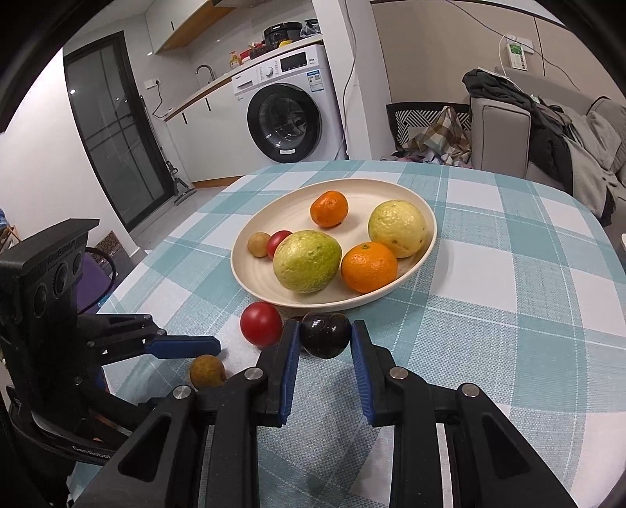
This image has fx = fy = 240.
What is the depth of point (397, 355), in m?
0.145
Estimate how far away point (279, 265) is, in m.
0.169
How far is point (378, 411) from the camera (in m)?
0.067
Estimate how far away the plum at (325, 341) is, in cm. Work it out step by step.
Physical size ≈ 2.4 cm
Edge pixels: (325, 312), (325, 359)
Apparent size = 359 − 312 = 47 px
Depth = focal length × physical size / apparent size = 240 × 2.4 / 47 = 12.3 cm
